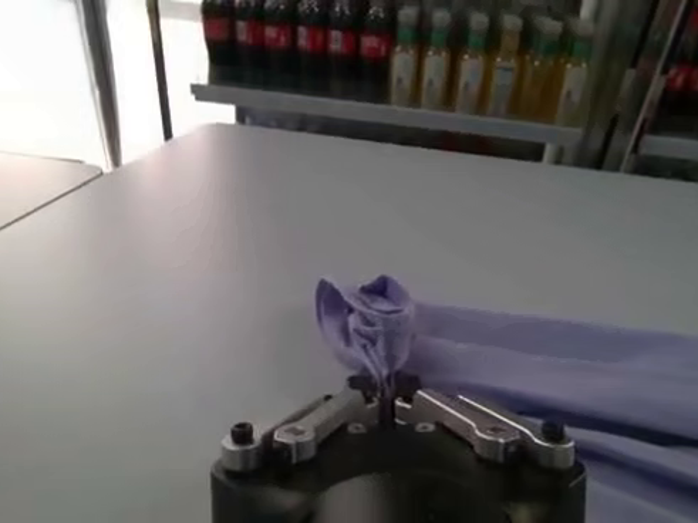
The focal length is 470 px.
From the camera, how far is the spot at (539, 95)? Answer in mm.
approx. 1019 mm

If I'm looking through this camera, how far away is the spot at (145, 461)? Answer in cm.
approx. 19.2 cm

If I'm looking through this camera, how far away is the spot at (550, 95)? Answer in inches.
approx. 39.9 in

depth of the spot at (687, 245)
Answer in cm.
approx. 39.9 cm

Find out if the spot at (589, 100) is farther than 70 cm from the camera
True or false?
true

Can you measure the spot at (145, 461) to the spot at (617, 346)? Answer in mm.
approx. 253 mm

